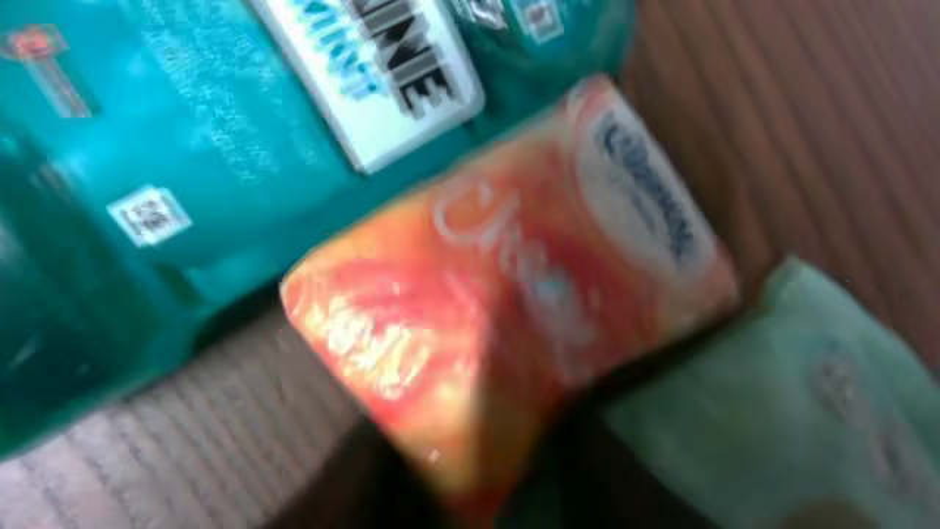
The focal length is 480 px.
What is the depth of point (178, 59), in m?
0.067
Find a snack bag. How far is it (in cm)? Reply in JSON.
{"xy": [544, 266], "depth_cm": 8.4}
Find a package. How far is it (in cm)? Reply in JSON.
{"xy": [785, 431], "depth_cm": 10.5}
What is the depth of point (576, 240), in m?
0.085
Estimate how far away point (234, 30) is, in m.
0.069
